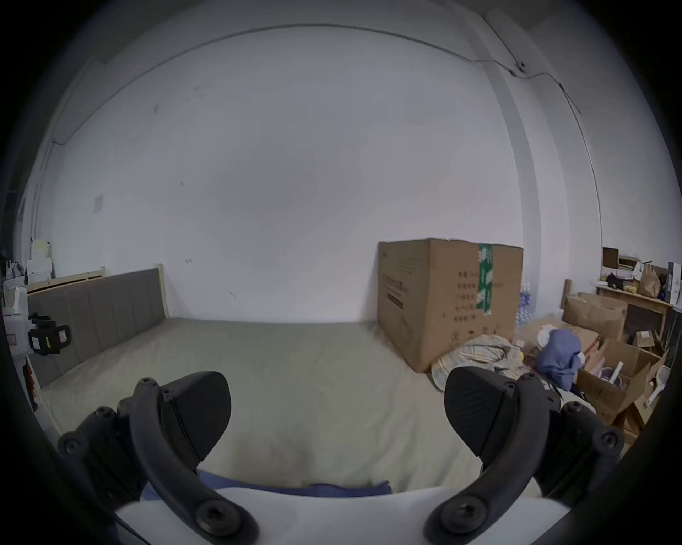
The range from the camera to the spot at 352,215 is 1179 mm.
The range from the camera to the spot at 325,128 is 1086 mm.
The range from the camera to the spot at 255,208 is 1115 mm.
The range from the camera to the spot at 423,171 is 1180 mm.
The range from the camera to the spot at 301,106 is 1047 mm.
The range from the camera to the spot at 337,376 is 665 mm.
